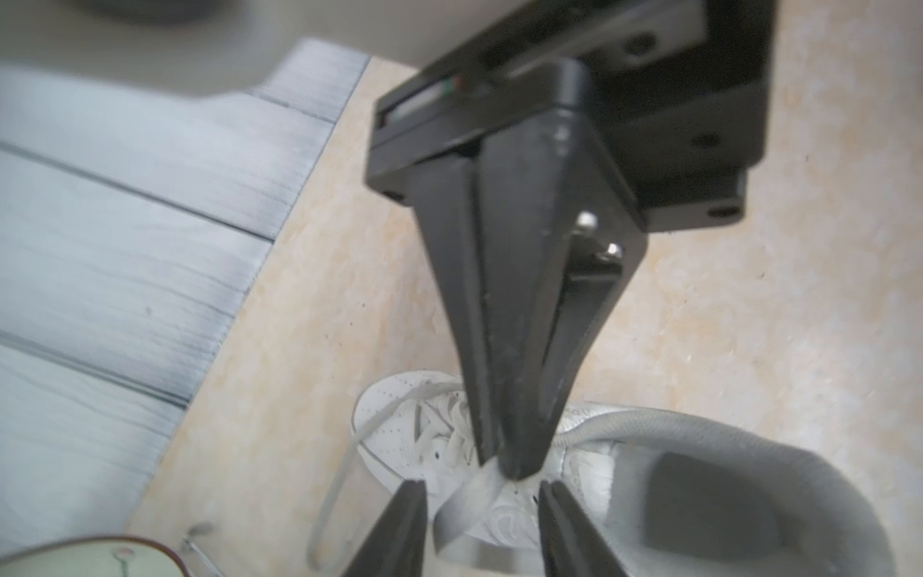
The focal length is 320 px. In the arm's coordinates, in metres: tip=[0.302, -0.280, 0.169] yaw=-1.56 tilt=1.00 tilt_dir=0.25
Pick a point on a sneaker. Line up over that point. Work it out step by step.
Sneaker: at (421, 445)
Going straight down, the gripper lands at: (552, 488)
Offset right in the image: about -0.067 m
Offset up in the image: about 0.022 m
Image right, in the arm's axes = (cos(yaw), sin(yaw)) = (cos(-1.56), sin(-1.56)) = (0.011, -1.000)
Image up, in the arm's axes = (-sin(yaw), cos(yaw)) = (1.000, 0.011)
Move = offset right * image right + offset up * image up = -0.067 * (0.011, -1.000) + 0.022 * (1.000, 0.011) = (0.021, 0.067) m
Goal = tip + move = (0.302, -0.280) + (0.021, 0.067) = (0.323, -0.213) m
Distance to move = sqrt(0.021^2 + 0.067^2) = 0.070 m
Lined up before the move (within 0.02 m)? 0.070 >= 0.02, so no
